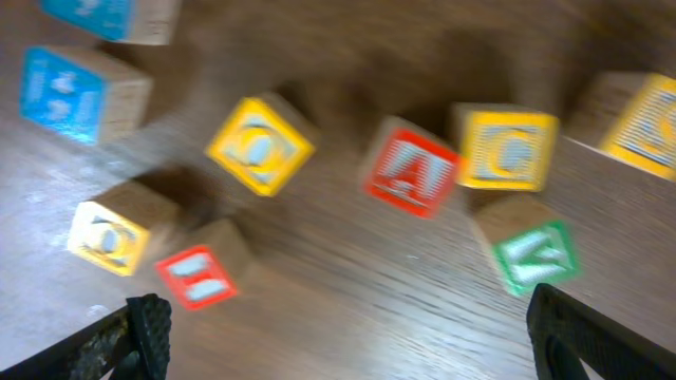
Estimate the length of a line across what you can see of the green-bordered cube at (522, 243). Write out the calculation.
Physical size ≈ 3.2 cm
Endpoints: (491, 256), (566, 227)
Size in pixels = √((566 - 491)² + (256 - 227)²) = 80 px
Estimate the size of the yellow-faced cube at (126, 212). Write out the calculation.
Physical size ≈ 4.3 cm
Endpoints: (98, 264), (142, 184)
Size in pixels = √((142 - 98)² + (264 - 184)²) = 91 px
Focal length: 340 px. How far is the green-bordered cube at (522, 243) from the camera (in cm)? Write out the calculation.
Distance = focal length × physical size / size in pixels = 340 × 3.2 / 80 = 13.6 cm
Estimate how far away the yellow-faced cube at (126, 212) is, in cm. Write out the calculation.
Distance = focal length × physical size / size in pixels = 340 × 4.3 / 91 = 16.1 cm
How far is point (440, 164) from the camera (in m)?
0.134
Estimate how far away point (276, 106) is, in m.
0.142
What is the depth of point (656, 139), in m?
0.125
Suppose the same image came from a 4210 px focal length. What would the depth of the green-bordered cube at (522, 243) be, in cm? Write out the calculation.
Distance = focal length × physical size / size in pixels = 4210 × 3.2 / 80 = 168.4 cm
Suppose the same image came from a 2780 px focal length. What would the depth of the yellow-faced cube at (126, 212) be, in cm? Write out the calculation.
Distance = focal length × physical size / size in pixels = 2780 × 4.3 / 91 = 131.4 cm
